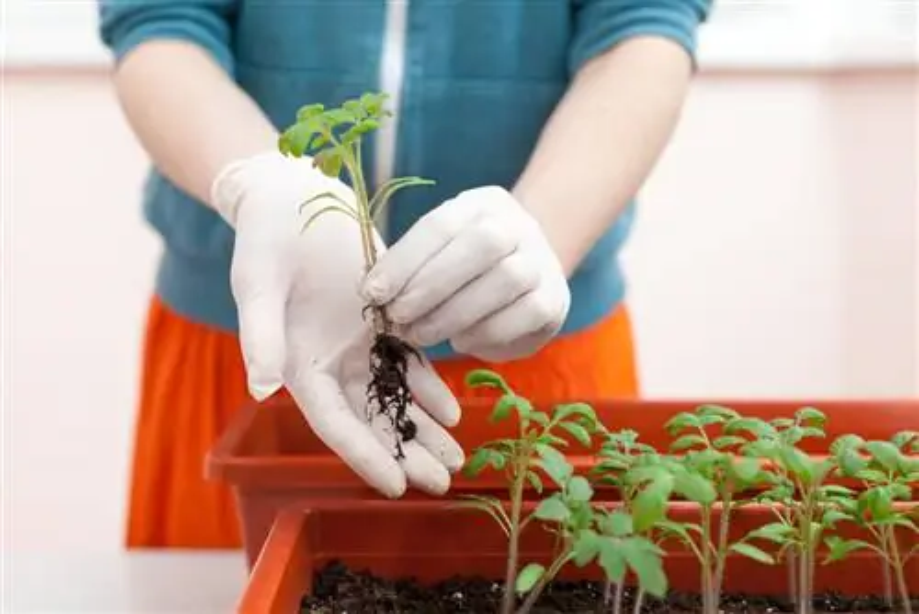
Between the orange garment near 219,386 and the seedling near 329,160, which is nearer the lens? Answer in a sentence.
=> Between the orange garment near 219,386 and the seedling near 329,160, the nearer to the camera turns out to be the seedling.
Which is farther from the spot the photo was taken from, the latex glove near 322,322 or pixel 396,114? Answer in a sentence.
=> Of the latex glove near 322,322 and pixel 396,114, the more remote from the camera is pixel 396,114.
How far is the plant root near 392,383 from where the picture was taken? Answer in a sentence.
=> The range from the camera to the plant root near 392,383 is 36.3 in.
How much more remote from the camera is pixel 226,331 than pixel 313,500? Answer in a sentence.
=> Relative to pixel 313,500, pixel 226,331 is further back by 13.4 in.
Not the pixel distance, the real one: how far is the orange garment near 219,386 from the plant root near 392,383? Answer in a sentence.
=> The straight-line distance between the orange garment near 219,386 and the plant root near 392,383 is 14.6 in.
